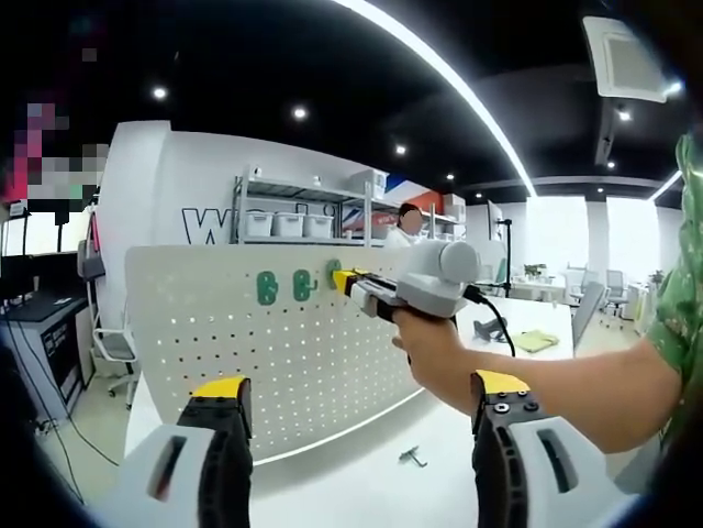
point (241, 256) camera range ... 0.26 m
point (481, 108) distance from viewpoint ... 1.61 m
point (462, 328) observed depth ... 1.06 m
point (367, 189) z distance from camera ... 2.69 m
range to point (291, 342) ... 0.32 m
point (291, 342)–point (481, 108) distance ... 2.48 m
